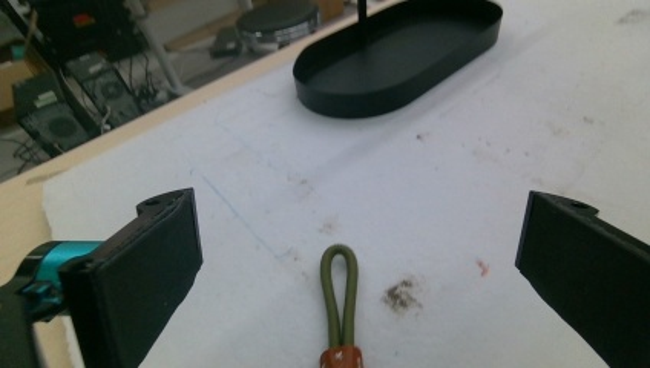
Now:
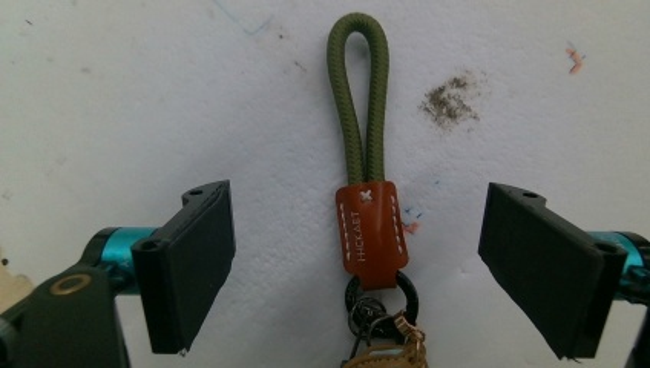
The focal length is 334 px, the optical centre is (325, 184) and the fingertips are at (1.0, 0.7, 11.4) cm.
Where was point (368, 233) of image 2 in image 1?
out of view
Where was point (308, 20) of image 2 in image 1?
[312, 249]
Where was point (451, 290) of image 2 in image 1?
out of view
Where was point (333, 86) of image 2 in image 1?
[322, 284]
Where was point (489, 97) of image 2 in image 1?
[428, 292]
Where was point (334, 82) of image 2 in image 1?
[323, 281]
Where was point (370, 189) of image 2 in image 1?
[341, 350]
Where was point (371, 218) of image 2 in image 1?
out of view
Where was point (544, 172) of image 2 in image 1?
[477, 345]
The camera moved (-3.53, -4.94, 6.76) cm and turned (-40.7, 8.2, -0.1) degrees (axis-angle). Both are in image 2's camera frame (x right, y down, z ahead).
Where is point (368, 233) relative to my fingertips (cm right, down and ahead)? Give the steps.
Match in image 1: out of view, so can't triangulate
Depth by eye ≈ 12.2 cm
Right of the camera = (x - centre x) · depth / focal length = (368 - 325) · 12.2 / 334 = 1.6 cm
Down from the camera = (y - centre y) · depth / focal length = (233 - 184) · 12.2 / 334 = 1.8 cm
Offset = (right, down, depth) - fingertips = (1.6, 1.8, 12.2) - (1.0, 0.7, 11.4) = (0.6, 1.1, 0.8) cm
Is that point where the fingertips would close? maybe
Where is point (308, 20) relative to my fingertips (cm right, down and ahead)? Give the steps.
Match in image 1: (312, 249)
Lens distortion: small
Corrected for the turn = (312, 249) rotated by (40.7, -8.2, 0.1) degrees = (256, -8)
Disparity in x = 256 - 308 = -52 px
Pixels from centre = 256 - 325 = -69 px
Depth = (focal length · move right - pixels from centre · move ahead) / disparity = (334 · (-3.53) - (-69) · 6.76) / (-52) = (-1179.02 - (-466.44)) / (-52) = -712.58 / (-52) = 13.7 cm
Right of the camera = (x - centre x) · depth / focal length = (308 - 325) · 13.7 / 334 = -0.7 cm
Down from the camera = (y - centre y) · depth / focal length = (20 - 184) · 13.7 / 334 = -6.7 cm
Offset = (right, down, depth) - fingertips = (-0.7, -6.7, 13.7) - (1.0, 0.7, 11.4) = (-1.7, -7.4, 2.3) cm
Is that point where the fingertips would close? no
